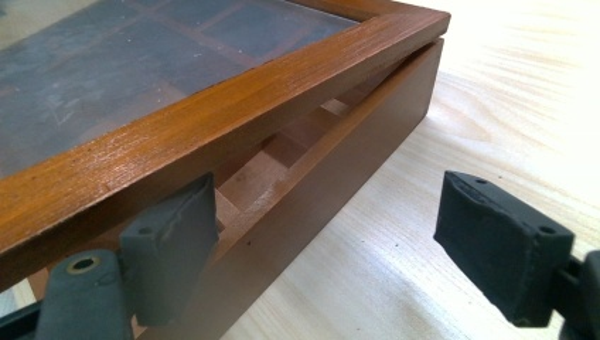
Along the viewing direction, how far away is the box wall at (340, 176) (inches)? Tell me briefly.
5.5 inches from the camera.
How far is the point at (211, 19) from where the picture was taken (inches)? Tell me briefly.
Depth: 8.1 inches.
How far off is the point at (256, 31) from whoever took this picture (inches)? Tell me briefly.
It's about 7.2 inches away.
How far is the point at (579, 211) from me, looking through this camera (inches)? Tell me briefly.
It's roughly 5.7 inches from the lens.
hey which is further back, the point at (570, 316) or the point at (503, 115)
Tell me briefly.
I think the point at (503, 115).
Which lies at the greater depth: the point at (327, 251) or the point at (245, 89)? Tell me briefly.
The farther one is the point at (327, 251).
